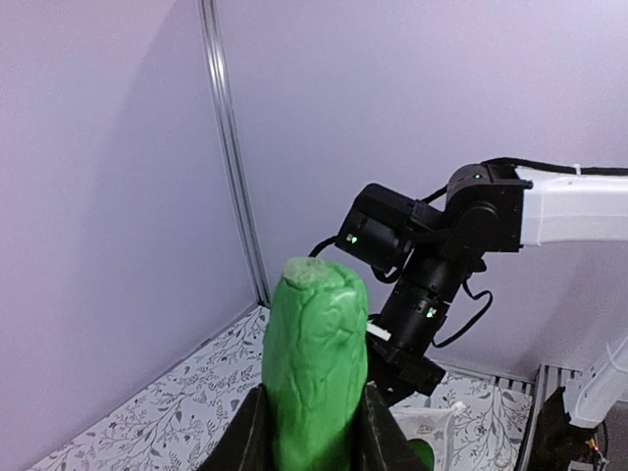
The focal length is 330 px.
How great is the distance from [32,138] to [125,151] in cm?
18.9

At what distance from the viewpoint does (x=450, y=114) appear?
0.494 meters

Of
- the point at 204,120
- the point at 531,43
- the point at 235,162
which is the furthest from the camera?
the point at 235,162

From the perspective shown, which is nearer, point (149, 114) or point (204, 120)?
point (149, 114)

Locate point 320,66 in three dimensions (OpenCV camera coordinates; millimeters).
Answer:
(18, -314, 586)

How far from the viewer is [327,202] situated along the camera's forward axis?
2.310 ft

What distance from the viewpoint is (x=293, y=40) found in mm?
590

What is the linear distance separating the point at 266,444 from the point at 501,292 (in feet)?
1.933

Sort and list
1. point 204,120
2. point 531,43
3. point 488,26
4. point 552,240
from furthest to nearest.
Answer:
point 204,120, point 488,26, point 531,43, point 552,240

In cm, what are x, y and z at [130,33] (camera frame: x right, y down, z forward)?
(-35.9, -39.3, 52.1)

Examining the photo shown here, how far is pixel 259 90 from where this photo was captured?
0.684 meters

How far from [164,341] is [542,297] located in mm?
788

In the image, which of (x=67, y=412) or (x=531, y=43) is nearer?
(x=531, y=43)

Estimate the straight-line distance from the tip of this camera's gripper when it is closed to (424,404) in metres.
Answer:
0.547

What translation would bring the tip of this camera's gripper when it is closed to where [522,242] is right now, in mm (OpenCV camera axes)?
(168, -42, 137)

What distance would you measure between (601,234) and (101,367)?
2.668 feet

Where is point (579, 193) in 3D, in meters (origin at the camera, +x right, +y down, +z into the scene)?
(0.208, -0.029, 0.201)

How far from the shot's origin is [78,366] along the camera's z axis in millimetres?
517

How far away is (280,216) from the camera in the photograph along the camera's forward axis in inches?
31.34

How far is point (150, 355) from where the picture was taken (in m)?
0.661

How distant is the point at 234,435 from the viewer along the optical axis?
6.6 cm

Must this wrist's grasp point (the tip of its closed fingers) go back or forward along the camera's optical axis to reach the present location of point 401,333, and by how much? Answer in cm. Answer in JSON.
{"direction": "forward", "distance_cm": 18.1}

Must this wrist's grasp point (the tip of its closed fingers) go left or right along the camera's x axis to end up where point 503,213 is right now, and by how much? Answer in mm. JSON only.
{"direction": "right", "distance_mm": 147}

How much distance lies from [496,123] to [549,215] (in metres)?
0.308

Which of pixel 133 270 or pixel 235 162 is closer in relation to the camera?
pixel 133 270

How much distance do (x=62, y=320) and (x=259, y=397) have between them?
24.46 inches

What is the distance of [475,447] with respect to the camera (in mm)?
420
